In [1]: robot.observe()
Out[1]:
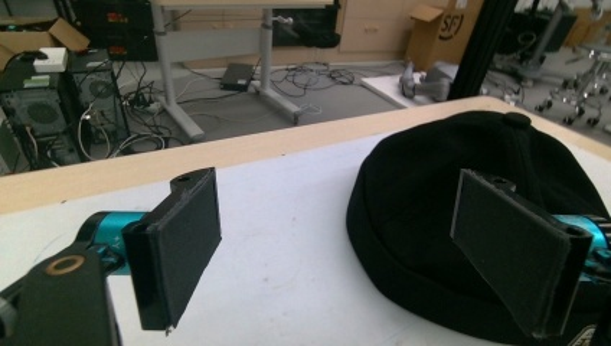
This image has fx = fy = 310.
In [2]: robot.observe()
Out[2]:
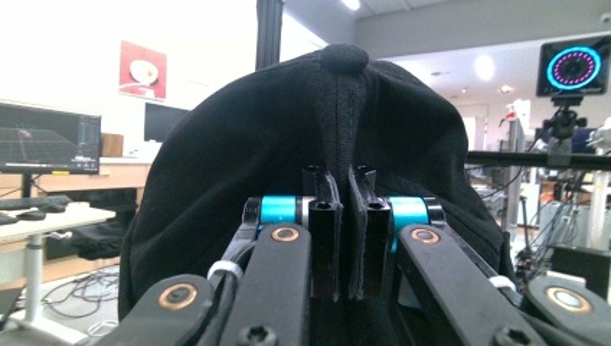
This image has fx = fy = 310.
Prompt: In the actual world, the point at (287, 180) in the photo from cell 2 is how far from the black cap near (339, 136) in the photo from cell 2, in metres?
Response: approx. 0.030 m

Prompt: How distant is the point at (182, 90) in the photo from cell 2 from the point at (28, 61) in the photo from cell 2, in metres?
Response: approx. 1.193 m

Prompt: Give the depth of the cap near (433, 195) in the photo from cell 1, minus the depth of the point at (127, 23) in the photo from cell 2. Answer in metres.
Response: -2.440 m

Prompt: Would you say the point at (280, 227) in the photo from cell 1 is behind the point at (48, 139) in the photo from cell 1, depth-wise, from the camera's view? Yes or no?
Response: no

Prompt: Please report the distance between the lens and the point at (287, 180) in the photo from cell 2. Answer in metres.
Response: approx. 0.128 m

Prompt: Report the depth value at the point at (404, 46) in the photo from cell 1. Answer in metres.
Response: approx. 2.881 m

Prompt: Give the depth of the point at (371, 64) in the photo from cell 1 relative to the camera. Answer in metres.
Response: approx. 2.779 m

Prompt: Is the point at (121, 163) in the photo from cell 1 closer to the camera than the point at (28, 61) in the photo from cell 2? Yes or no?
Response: yes

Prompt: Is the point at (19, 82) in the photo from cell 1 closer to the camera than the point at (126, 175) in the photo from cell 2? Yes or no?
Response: yes

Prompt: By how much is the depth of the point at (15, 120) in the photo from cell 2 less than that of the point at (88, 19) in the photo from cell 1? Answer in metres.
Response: 0.635 m

